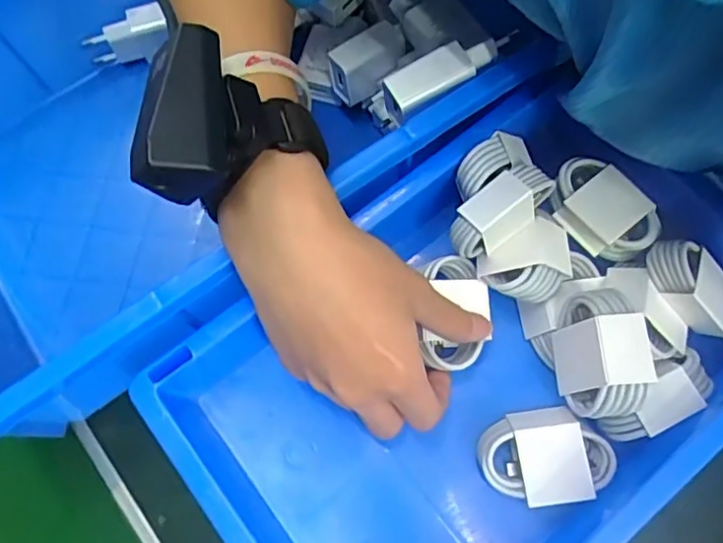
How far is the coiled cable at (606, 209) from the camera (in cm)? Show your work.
Opposite edges: (563, 164), (649, 247)
Actual size ≈ 7.1 cm
Size in the image = √((649 - 563)² + (247 - 164)²) = 120 px
Focal length ≈ 610 px
Distance = focal length × actual size / size in the image = 610 × 7.1 / 120 = 36.1 cm
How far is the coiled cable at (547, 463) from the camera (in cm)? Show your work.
Opposite edges: (476, 456), (616, 456)
Actual size ≈ 7.6 cm
Size in the image = 616 - 476 = 140 px
Distance = focal length × actual size / size in the image = 610 × 7.6 / 140 = 33.1 cm
